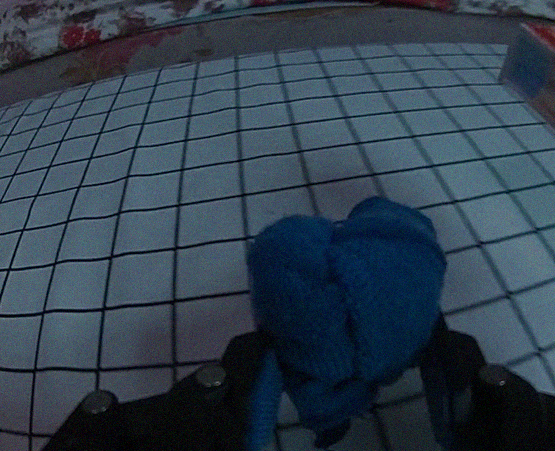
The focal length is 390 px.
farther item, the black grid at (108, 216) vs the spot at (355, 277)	black grid at (108, 216)
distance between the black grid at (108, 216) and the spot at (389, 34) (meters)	0.41
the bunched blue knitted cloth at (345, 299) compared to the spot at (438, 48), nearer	bunched blue knitted cloth at (345, 299)
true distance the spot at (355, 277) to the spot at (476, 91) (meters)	0.34
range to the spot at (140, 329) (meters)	0.20
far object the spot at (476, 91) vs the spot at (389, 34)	spot at (389, 34)
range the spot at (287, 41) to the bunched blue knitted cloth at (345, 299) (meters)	0.45
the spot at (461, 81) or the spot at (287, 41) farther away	spot at (287, 41)
